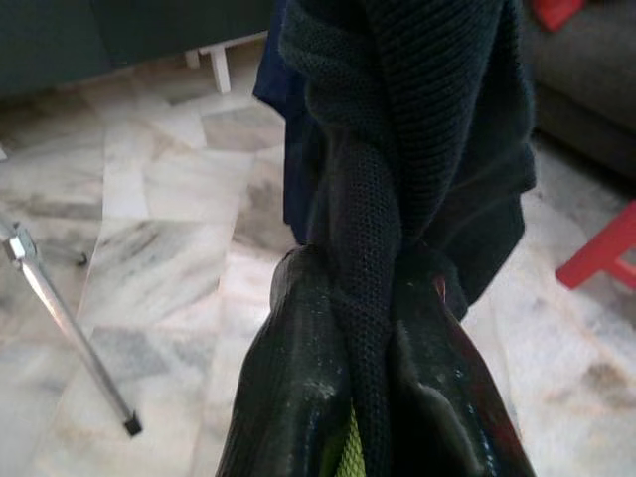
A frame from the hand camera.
Prompt: depth of the point at <563, 438>
Response: 75.6 centimetres

Prompt: depth of the point at <292, 112>
Response: 56.9 centimetres

Prompt: depth of the point at <439, 186>
Response: 7.1 centimetres

Prompt: depth of the point at <530, 268>
Response: 98.3 centimetres

